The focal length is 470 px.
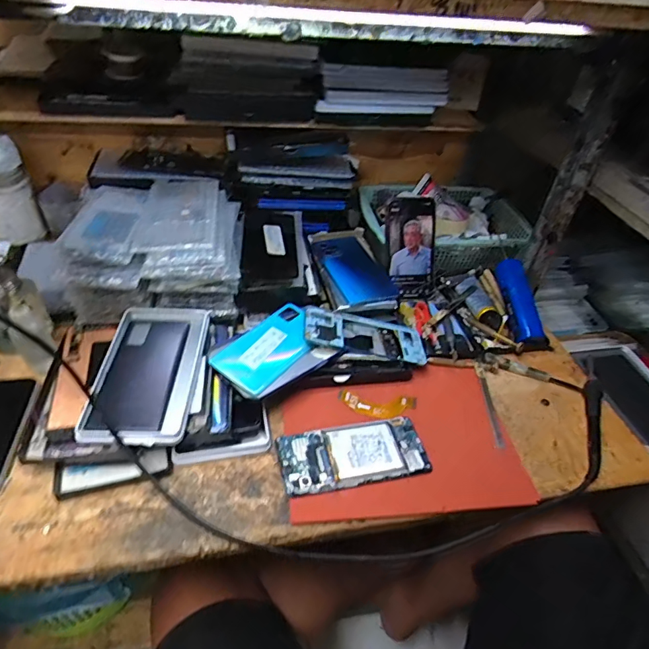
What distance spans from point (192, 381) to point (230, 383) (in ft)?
0.141

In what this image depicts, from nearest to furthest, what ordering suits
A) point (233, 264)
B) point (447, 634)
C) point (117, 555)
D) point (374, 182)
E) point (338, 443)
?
point (117, 555), point (338, 443), point (233, 264), point (374, 182), point (447, 634)

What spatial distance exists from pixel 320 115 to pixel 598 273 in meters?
0.598

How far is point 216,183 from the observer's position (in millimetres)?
649

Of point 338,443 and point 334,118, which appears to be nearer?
point 338,443

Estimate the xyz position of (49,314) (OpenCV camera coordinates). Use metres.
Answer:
(-0.345, -0.012, 0.590)

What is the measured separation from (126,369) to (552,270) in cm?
76.6

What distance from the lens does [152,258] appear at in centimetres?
53.1

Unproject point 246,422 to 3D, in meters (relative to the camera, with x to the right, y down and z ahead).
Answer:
(-0.083, 0.104, 0.499)

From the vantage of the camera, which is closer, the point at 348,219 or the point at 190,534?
the point at 190,534

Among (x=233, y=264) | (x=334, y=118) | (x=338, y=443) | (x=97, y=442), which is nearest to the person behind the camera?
(x=97, y=442)

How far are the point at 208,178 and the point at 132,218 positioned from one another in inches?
4.95

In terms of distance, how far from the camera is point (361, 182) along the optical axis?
815 mm

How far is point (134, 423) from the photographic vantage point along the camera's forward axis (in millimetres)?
460

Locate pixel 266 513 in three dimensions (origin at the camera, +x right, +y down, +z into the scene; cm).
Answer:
(-5.6, 18.2, 45.2)

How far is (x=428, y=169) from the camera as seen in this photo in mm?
802

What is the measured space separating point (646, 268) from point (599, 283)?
7.6cm

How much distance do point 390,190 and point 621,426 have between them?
0.498 meters

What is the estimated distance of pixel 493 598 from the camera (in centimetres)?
69.8

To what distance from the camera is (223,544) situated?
1.396 feet

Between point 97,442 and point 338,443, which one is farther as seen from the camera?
point 338,443

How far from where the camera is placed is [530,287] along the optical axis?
0.657 meters

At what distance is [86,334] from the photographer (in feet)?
1.788
